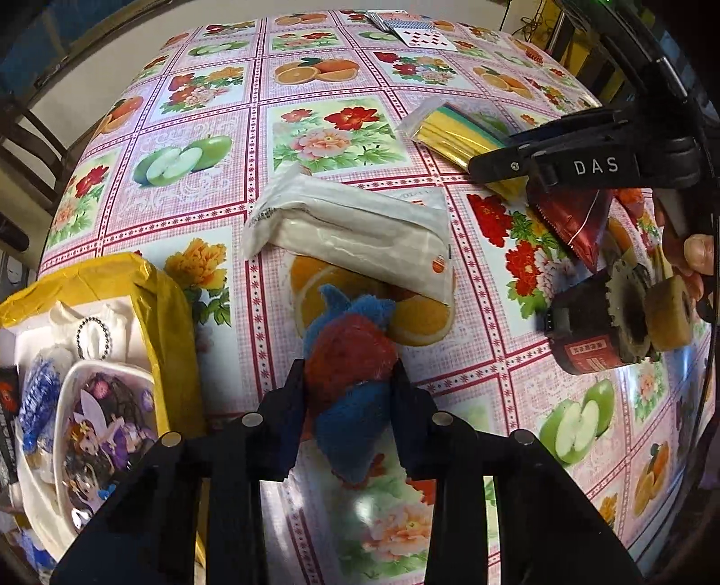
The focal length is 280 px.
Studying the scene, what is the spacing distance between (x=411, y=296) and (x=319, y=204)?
63 mm

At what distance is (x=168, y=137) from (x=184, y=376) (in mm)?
203

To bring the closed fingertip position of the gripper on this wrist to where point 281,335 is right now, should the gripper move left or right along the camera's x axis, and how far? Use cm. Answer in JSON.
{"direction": "left", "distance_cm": 3.2}

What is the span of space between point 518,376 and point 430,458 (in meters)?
0.094

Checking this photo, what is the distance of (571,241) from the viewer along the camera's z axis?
0.445 feet

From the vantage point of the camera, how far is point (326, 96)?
191 mm

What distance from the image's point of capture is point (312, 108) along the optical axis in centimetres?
18.4

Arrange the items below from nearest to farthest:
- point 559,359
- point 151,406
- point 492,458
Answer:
point 492,458
point 151,406
point 559,359

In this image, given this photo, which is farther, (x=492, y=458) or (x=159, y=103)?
(x=159, y=103)

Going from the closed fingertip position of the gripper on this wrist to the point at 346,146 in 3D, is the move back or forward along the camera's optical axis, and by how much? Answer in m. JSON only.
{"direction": "forward", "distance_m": 0.039}

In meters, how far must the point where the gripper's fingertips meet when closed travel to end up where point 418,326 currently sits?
0.041

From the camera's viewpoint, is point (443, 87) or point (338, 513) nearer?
point (338, 513)

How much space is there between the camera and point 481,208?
0.519ft

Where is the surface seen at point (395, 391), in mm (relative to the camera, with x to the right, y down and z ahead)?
(18, 35, 97)

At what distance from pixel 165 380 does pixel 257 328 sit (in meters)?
0.056

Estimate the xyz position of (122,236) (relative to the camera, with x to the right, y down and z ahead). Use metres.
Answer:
(-0.153, -0.041, 0.140)

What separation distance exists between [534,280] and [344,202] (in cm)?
12.4

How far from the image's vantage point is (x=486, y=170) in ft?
0.454

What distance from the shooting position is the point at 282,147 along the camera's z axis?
0.553ft

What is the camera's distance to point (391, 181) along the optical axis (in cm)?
16.1

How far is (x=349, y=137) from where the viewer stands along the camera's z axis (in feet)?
0.567

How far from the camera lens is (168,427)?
0.243ft

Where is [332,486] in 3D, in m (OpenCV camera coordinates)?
(-0.007, 0.088, 0.107)

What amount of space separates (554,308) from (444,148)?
4.73 inches

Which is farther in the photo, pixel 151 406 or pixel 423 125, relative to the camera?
pixel 423 125

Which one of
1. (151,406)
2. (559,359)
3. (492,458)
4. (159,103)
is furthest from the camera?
(159,103)

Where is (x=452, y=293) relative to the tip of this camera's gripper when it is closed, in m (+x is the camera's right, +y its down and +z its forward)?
(0.056, -0.037, 0.008)
